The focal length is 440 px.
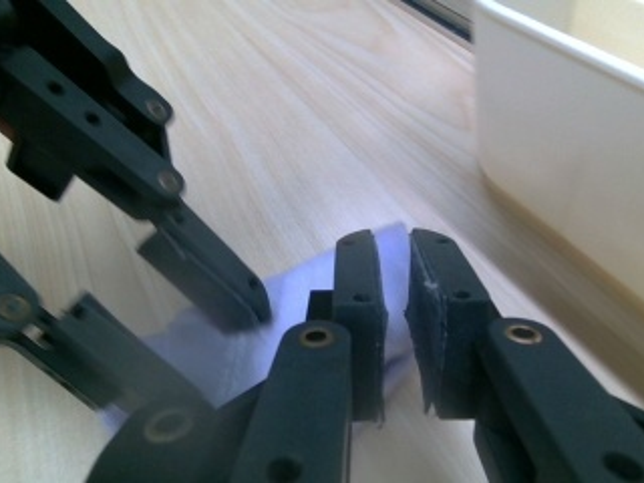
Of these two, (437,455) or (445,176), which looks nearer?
(437,455)

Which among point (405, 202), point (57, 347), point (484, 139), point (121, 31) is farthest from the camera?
point (121, 31)

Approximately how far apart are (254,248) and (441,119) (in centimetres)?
10.3

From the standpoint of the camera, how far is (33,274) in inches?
8.11

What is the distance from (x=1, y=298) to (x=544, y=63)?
0.448ft

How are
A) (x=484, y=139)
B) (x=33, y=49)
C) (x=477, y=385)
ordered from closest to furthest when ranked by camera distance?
(x=477, y=385)
(x=33, y=49)
(x=484, y=139)

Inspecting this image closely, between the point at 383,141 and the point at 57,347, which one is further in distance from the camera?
the point at 383,141

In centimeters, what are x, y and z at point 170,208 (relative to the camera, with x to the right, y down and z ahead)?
(-4.3, -0.9, 12.7)

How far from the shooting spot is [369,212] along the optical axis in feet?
0.59

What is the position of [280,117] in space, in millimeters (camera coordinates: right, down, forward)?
(-21, -64, 227)

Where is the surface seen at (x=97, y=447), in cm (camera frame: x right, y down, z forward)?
(-7.6, 7.0, 15.4)

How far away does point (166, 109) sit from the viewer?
0.439 ft

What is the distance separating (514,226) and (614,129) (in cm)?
6.3

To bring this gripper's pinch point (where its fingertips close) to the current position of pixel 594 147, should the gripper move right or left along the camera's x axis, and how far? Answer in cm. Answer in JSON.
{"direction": "right", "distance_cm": 5.4}

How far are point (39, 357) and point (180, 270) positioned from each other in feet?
0.13

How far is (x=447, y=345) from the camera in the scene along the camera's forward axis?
6.9 centimetres

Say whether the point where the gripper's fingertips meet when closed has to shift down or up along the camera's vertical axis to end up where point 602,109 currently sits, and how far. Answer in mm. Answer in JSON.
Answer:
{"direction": "up", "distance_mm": 38}

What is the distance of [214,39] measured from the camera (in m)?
0.29

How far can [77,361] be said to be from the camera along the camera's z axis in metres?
0.10

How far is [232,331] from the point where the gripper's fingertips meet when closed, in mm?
52

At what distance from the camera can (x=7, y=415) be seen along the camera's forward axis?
0.17 metres

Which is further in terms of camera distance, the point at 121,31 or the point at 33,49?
the point at 121,31

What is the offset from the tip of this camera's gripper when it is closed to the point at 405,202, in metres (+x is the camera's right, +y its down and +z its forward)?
(0.018, -0.023, 0.067)

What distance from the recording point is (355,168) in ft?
0.64

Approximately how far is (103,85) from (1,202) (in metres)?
0.16

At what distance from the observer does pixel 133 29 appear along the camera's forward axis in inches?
12.59

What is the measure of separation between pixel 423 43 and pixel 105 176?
17.9 centimetres
